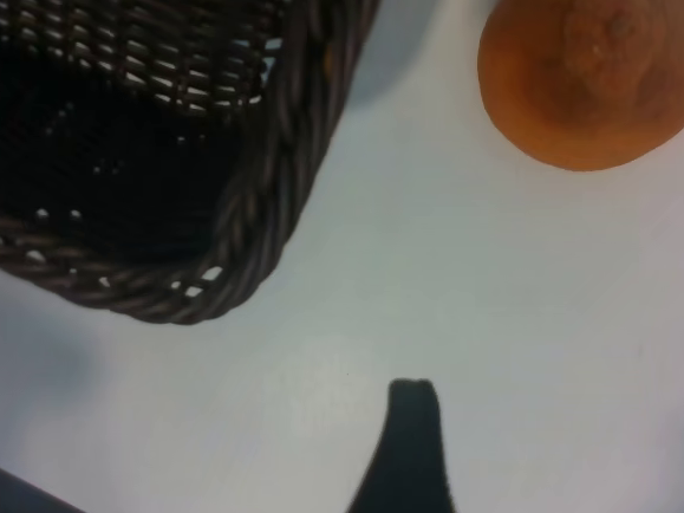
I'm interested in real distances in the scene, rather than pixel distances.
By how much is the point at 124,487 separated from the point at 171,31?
214 mm

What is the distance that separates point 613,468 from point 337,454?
0.123 metres

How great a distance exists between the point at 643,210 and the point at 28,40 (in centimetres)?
28.3

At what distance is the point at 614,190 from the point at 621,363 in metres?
0.076

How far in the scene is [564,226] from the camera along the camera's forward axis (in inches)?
10.54

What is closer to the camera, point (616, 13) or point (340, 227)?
point (616, 13)

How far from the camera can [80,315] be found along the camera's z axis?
296 mm

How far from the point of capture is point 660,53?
0.202m

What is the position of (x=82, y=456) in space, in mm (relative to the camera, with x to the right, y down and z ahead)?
(-126, 97, 301)

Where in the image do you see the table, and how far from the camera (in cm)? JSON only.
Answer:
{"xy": [432, 298], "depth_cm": 27.7}

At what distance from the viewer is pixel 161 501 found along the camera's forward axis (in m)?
0.297

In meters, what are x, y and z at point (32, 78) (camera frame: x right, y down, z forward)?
(-0.139, -0.080, 0.272)

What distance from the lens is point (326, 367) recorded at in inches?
11.21

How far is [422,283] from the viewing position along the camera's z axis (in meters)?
0.277

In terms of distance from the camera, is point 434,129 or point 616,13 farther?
point 434,129

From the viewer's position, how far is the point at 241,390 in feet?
0.952

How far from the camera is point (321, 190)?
10.92 inches
